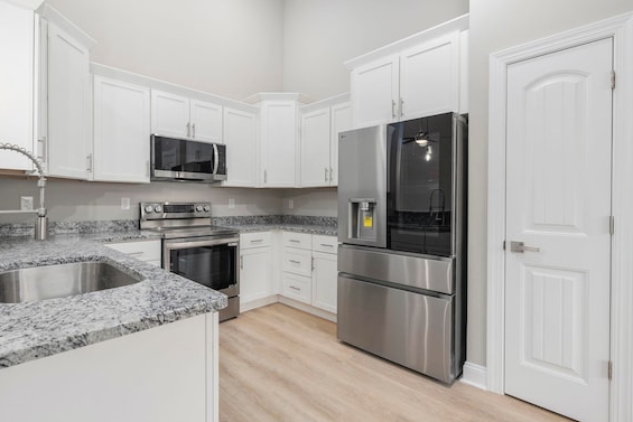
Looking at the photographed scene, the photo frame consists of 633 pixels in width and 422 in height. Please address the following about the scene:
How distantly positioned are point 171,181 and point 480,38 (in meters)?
2.96

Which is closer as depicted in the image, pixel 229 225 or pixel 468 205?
pixel 468 205

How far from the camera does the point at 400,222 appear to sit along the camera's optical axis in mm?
2437

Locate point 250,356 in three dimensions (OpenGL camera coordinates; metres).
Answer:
(-0.52, -1.14, -2.57)

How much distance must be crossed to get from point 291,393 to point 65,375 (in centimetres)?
166

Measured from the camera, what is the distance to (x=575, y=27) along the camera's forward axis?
73.5 inches

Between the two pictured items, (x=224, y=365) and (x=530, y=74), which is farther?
(x=224, y=365)

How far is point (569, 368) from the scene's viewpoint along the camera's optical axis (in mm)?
1945

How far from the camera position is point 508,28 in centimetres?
210

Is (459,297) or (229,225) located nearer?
(459,297)

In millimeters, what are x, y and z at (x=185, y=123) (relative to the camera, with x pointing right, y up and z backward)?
(-1341, 892, -3261)

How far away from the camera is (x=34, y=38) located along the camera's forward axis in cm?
192

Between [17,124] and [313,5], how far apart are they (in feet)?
12.3

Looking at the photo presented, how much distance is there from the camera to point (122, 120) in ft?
9.31

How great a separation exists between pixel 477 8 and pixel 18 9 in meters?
2.88

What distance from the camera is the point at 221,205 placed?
3919 mm

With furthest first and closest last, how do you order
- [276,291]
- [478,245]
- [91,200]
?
[276,291]
[91,200]
[478,245]

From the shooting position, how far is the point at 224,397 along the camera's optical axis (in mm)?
2035

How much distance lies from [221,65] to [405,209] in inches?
116

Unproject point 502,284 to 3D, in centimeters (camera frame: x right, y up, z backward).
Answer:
(117, -47, -214)

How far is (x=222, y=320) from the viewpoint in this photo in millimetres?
3248

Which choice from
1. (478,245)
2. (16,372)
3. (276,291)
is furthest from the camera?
(276,291)

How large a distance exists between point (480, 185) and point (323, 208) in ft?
7.15
